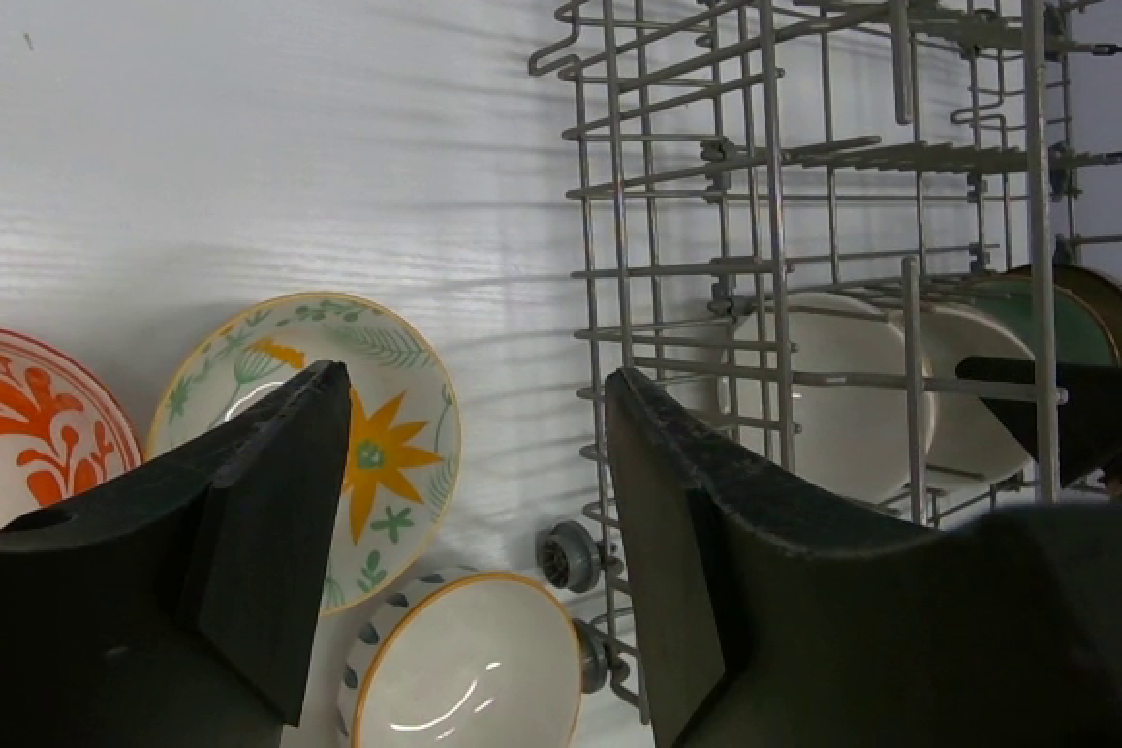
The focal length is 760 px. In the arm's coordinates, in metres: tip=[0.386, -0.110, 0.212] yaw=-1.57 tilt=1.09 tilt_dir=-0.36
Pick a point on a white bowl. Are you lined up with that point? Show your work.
White bowl: at (467, 659)
Going straight down, the gripper lands at: (245, 371)
Gap right in the image ≈ 0.105 m
Gap up in the image ≈ -0.136 m
Image right, in the arm's axes = (cos(yaw), sin(yaw)) = (cos(-1.57), sin(-1.57)) = (0.001, -1.000)
Image up, in the arm's axes = (-sin(yaw), cos(yaw)) = (1.000, 0.001)
Move = gap right × image right + gap up × image up = 0.105 × (0.001, -1.000) + (-0.136) × (1.000, 0.001) = (-0.136, -0.105) m
New position = tip + move = (0.386, -0.110) + (-0.136, -0.105) = (0.250, -0.215) m
Length of the move = √((-0.136)² + (-0.105)²) = 0.172 m
Lined up (within 0.02 m)? 0.172 ≥ 0.02, so no
